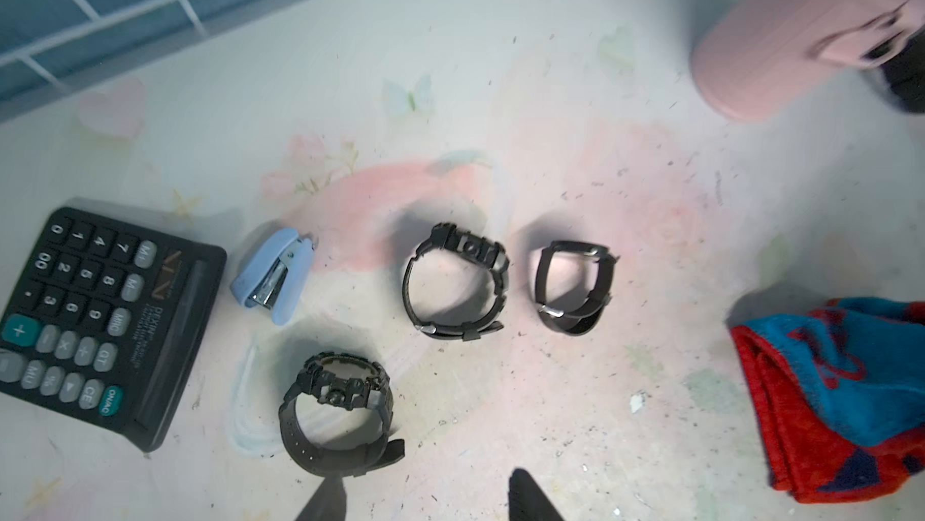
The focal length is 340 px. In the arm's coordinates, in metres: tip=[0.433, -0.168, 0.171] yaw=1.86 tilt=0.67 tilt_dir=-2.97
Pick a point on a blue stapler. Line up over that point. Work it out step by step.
Blue stapler: at (274, 276)
Where the gripper would land: (408, 402)
Offset right in the image ≈ -0.092 m
Offset up in the image ≈ 0.081 m
Image right, in the arm's axes = (cos(yaw), sin(yaw)) = (cos(1.86), sin(1.86)) = (-0.285, 0.958)
Image up, in the arm's axes = (-sin(yaw), cos(yaw)) = (-0.958, -0.285)
Move = offset right × image right + offset up × image up = -0.092 × (-0.285, 0.958) + 0.081 × (-0.958, -0.285) = (-0.051, -0.111) m
Goal = tip + move = (0.433, -0.168) + (-0.051, -0.111) = (0.382, -0.279) m
Length of the move = √((-0.051)² + (-0.111)²) = 0.122 m
Already lined up (within 0.02 m)? 0.122 ≥ 0.02, so no
